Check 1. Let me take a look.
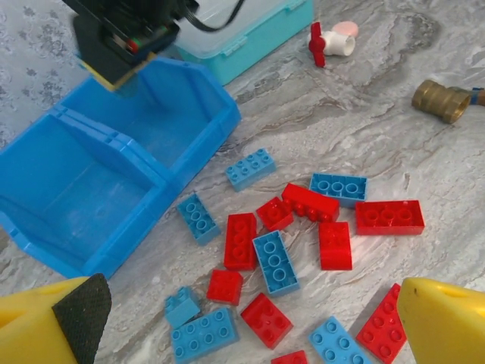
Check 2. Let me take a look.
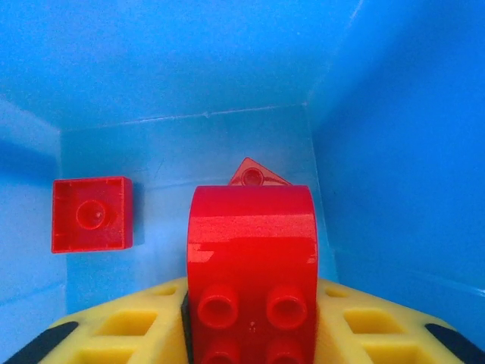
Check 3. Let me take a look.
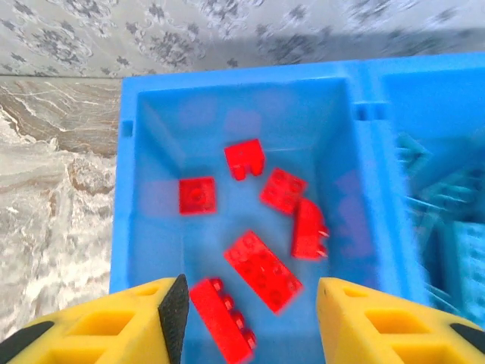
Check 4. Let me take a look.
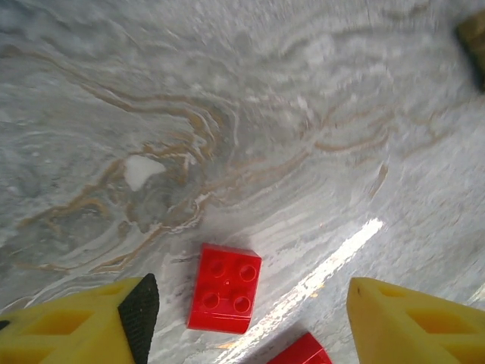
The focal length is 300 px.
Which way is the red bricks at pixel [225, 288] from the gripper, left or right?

left

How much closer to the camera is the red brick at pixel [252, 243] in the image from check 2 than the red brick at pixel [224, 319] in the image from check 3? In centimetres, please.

14.8 centimeters

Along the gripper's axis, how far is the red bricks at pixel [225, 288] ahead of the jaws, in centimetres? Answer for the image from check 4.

4.7 centimeters

